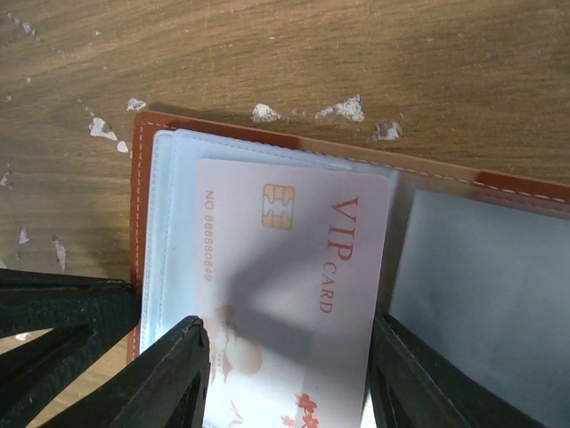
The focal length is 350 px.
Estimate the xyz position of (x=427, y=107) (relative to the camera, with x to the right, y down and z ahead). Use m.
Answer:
(0.035, -0.026, 0.085)

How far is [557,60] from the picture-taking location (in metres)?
0.07

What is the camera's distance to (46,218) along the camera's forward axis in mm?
147

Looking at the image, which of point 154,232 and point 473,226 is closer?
point 473,226

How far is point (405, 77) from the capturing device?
0.09 meters

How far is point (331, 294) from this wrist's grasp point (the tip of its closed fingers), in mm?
17

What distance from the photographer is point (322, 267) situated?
0.09 meters

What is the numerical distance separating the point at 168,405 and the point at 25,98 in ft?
0.45

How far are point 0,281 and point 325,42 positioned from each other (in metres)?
0.12

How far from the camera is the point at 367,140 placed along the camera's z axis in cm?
9.1

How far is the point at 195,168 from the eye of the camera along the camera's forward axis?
104 mm

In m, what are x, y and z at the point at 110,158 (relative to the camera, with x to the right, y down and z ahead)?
(-0.065, -0.021, 0.128)

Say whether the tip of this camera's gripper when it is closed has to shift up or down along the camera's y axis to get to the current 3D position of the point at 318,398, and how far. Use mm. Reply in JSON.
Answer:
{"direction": "down", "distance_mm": 19}

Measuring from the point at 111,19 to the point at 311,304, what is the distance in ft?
0.38

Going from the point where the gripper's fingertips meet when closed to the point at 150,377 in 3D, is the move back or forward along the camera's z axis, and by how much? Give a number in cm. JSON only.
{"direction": "back", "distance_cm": 3.3}

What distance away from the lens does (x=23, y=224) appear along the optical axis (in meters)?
0.15

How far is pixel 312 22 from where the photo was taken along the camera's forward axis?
3.63 inches

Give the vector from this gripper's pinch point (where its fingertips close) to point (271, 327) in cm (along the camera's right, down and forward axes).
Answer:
(-0.5, -0.1, 0.4)

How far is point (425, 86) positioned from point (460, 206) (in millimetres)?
30

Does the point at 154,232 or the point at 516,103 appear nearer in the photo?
the point at 516,103

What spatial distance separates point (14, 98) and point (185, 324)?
129 millimetres

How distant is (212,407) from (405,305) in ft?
0.23

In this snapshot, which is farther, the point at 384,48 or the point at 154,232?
the point at 154,232

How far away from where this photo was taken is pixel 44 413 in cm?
17.1

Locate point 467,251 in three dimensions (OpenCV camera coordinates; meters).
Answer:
(0.043, 0.008, 0.083)
